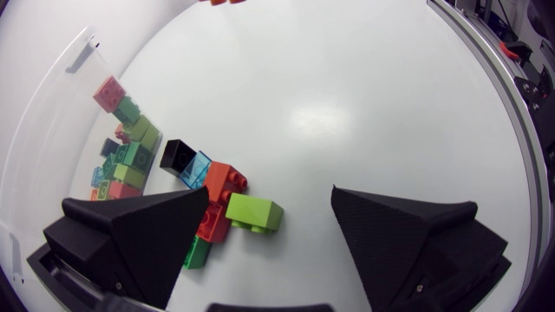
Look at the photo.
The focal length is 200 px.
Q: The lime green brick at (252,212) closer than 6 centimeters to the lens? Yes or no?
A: No.
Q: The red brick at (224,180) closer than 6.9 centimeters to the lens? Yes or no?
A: No.
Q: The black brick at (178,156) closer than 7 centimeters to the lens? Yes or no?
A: No.
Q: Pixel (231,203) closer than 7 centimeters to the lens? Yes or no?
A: No.
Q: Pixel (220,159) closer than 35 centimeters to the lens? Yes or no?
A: Yes.
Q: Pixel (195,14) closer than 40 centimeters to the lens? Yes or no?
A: No.
